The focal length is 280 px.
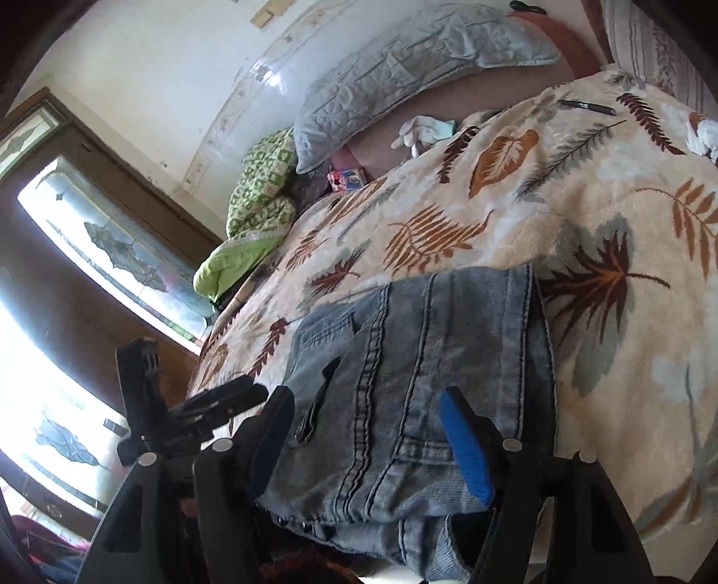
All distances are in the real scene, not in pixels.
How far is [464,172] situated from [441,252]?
0.595 ft

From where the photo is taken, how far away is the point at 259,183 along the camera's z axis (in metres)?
0.741

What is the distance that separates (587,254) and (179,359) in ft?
4.391

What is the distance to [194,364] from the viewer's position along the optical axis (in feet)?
3.510

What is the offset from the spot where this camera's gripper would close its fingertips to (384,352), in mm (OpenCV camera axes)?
(13, -12, 57)

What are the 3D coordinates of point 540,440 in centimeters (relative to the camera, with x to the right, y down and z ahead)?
(9.8, 6.9, 12.0)

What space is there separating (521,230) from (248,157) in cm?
103.0

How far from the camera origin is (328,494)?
0.484 ft

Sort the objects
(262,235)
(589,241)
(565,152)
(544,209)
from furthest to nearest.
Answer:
(262,235)
(565,152)
(544,209)
(589,241)

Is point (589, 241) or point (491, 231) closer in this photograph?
point (589, 241)

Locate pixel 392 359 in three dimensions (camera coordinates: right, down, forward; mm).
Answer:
(19, 28, 181)

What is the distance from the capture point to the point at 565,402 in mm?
128

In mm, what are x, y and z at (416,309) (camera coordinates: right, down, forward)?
(35, -5, 184)

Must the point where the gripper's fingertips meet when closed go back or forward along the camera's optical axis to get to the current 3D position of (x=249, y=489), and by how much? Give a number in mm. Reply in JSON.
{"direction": "back", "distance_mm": 68}

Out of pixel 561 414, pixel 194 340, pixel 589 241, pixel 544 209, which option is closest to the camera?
pixel 561 414

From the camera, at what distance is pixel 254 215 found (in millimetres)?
770

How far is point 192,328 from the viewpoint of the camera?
112.2cm

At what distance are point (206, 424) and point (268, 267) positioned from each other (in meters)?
0.656

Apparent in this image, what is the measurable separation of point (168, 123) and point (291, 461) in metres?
1.514

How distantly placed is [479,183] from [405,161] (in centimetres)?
34.8

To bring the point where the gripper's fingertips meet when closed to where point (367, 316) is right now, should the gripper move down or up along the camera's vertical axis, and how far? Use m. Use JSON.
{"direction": "up", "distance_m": 0.037}

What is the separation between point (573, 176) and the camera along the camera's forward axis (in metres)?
0.212

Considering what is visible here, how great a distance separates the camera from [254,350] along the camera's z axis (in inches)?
19.38

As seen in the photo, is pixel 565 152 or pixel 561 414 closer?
pixel 561 414

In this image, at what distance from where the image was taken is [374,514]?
12.2 cm

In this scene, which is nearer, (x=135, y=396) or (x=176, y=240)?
(x=135, y=396)

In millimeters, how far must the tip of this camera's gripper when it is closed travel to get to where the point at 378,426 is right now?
48
